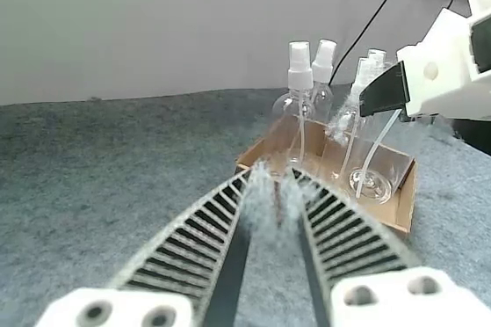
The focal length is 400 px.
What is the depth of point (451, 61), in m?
0.193
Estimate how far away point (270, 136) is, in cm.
40.6
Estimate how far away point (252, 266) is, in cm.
29.6
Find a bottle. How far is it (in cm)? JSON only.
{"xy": [285, 146], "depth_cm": 37.8}
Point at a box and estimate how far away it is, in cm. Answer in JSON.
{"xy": [395, 213], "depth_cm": 40.4}
